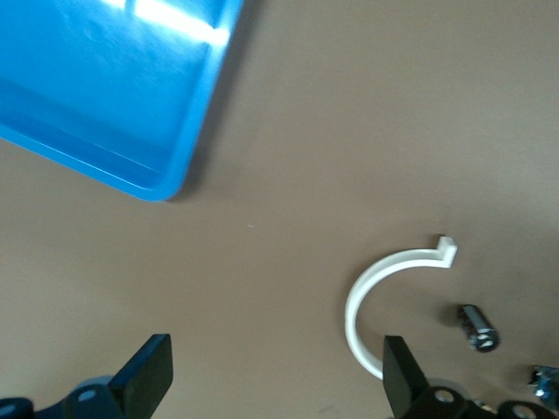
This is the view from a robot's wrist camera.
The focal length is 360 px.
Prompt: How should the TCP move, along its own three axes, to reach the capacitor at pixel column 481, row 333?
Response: Go 18.6 cm right, 6.5 cm down and 17.9 cm forward.

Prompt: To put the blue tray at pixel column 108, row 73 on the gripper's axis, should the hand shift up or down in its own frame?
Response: Move the gripper up.

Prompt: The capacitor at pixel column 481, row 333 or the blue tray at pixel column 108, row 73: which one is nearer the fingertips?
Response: The answer is the capacitor.

